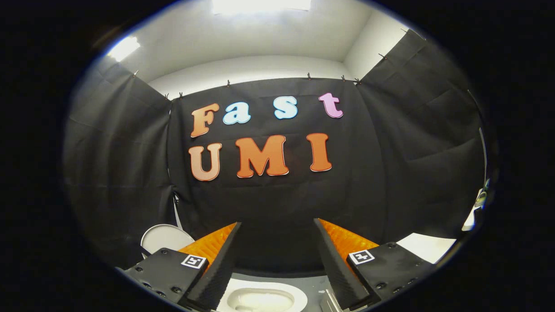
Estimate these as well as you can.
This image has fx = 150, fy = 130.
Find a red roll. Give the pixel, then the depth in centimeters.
The camera can't see the red roll from here.
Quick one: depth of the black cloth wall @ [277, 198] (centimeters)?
Estimated at 96.9 cm.
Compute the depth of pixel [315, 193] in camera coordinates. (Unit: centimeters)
It's roughly 97.4 cm from the lens.
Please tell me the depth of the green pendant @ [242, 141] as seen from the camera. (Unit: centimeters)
This image doesn't seem to have a green pendant in it.
